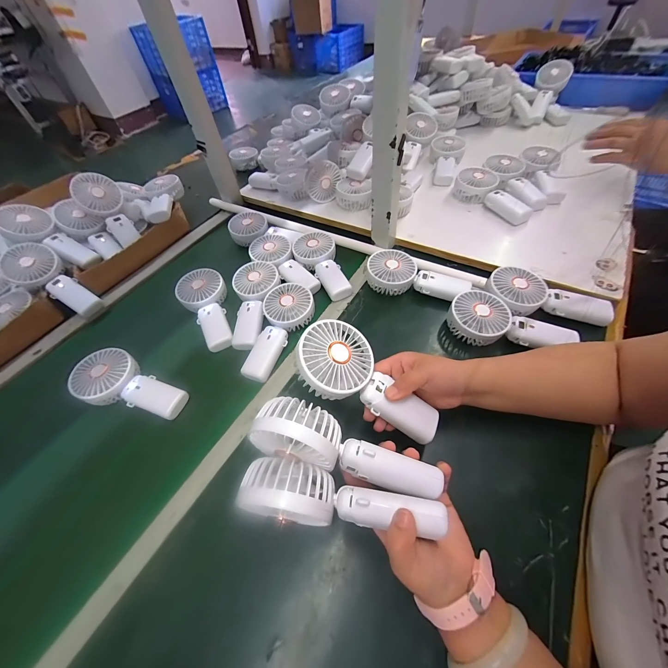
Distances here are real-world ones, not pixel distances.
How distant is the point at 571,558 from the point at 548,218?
1.887 ft

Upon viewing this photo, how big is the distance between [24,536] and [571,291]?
0.847m

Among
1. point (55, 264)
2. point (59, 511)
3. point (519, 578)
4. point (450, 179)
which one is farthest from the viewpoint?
point (450, 179)

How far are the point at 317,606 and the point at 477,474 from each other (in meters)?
0.230

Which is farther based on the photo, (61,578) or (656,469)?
(61,578)

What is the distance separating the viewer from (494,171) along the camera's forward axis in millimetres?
629

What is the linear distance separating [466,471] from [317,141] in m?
0.832

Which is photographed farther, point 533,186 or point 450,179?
point 450,179

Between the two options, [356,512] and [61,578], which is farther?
[61,578]

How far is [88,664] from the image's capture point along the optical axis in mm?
256

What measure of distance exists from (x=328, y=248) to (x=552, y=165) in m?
0.519

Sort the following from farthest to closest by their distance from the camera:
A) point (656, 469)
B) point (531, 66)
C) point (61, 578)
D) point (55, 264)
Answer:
point (531, 66), point (55, 264), point (61, 578), point (656, 469)

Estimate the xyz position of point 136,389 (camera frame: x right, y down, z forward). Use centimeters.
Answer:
(-30.0, 8.4, 43.4)

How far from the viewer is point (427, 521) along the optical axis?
24.0cm

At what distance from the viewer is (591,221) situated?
55.7 cm

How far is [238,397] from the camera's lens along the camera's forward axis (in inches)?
20.97

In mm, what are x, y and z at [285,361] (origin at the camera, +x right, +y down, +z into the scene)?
(-79, 45, 465)

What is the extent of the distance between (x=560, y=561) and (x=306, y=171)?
77.7 cm

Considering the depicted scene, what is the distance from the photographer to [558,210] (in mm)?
580

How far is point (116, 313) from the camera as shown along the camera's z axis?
0.580 m

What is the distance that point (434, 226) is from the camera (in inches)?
24.54

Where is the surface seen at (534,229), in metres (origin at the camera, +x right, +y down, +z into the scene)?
(0.398, -0.208, 0.567)

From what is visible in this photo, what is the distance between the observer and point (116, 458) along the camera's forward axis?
0.438 metres
